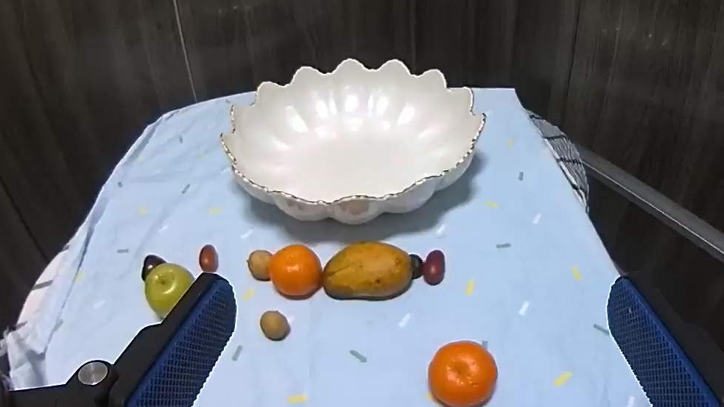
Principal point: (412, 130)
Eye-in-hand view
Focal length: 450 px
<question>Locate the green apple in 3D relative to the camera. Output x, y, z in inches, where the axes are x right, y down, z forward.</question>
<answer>(-8.3, 4.6, 12.7)</answer>
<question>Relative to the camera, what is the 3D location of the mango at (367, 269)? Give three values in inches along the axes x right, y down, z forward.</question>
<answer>(-1.7, 4.1, 14.1)</answer>
